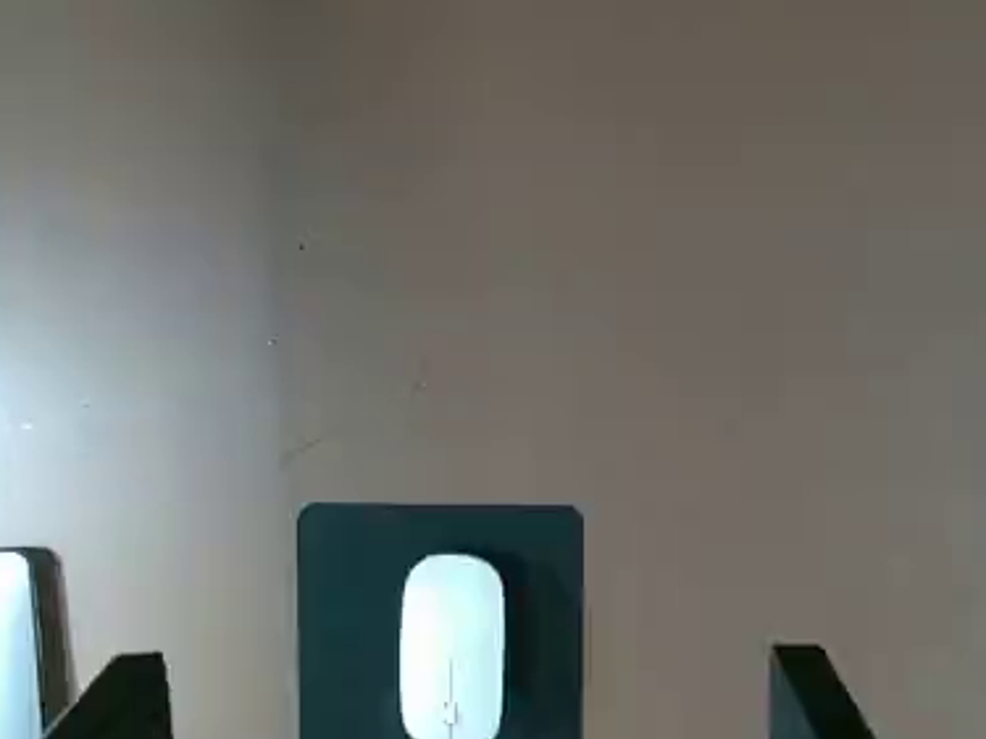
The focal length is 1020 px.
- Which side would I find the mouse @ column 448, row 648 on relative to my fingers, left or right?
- left
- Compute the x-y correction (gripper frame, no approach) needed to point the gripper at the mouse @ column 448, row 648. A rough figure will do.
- left: 0.04 meters / down: 0.19 meters
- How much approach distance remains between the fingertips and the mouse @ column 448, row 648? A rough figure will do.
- about 0.39 meters
